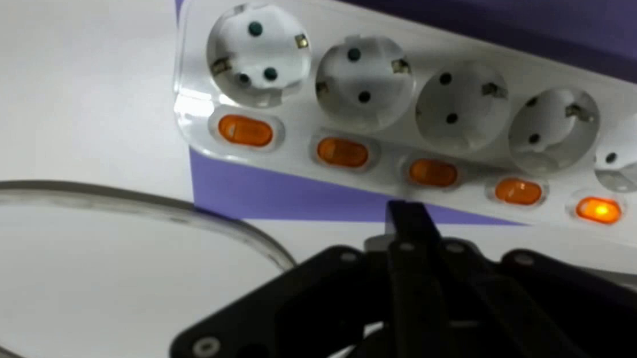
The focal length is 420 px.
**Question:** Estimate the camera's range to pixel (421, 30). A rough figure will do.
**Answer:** ~16 centimetres

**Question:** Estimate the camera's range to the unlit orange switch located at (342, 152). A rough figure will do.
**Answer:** ~18 centimetres

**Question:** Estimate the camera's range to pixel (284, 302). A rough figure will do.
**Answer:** ~10 centimetres

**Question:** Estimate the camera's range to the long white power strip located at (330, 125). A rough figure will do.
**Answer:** ~17 centimetres

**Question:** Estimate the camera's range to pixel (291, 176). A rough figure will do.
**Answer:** ~23 centimetres

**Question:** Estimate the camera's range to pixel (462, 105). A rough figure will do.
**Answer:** ~19 centimetres

